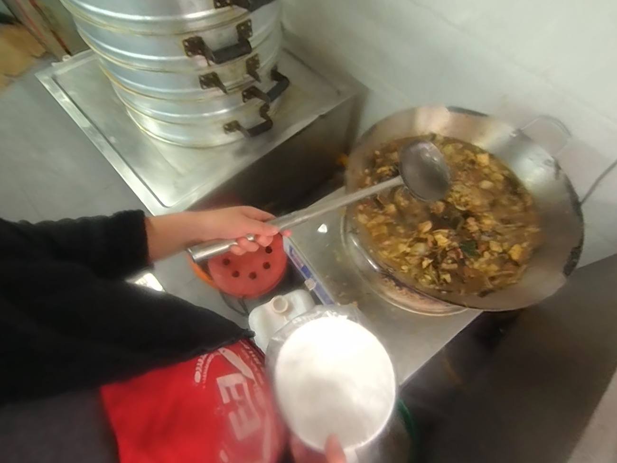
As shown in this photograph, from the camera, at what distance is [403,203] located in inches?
26.56

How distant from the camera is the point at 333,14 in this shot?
1.241m

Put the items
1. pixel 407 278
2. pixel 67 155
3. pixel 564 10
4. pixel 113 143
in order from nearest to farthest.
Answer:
pixel 407 278
pixel 564 10
pixel 113 143
pixel 67 155

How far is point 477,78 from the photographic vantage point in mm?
1016

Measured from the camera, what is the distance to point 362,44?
4.038 feet

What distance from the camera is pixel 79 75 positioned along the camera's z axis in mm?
1241

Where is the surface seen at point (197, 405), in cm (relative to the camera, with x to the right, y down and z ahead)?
(-9.4, 14.7, 25.2)

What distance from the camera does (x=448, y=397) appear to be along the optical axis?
106.9 centimetres

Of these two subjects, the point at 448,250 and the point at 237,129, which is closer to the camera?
the point at 448,250

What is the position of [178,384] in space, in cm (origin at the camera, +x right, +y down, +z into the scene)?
(-10.8, 12.7, 24.8)

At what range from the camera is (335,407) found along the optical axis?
1.391 ft

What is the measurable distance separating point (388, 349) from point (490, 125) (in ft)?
2.018

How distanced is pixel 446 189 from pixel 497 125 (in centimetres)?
24.7

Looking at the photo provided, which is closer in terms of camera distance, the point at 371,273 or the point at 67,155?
the point at 371,273

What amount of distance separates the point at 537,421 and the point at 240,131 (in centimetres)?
119.4

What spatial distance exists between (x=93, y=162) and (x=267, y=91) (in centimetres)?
164.1

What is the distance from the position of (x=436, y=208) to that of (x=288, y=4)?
1173 millimetres

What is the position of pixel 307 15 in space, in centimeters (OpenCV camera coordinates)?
(-0.3, -92.6, 128.5)

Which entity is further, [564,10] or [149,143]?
[149,143]

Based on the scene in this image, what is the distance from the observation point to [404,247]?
633mm

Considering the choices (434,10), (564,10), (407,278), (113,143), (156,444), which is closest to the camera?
(156,444)

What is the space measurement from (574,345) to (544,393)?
0.505 feet

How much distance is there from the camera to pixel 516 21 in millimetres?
853
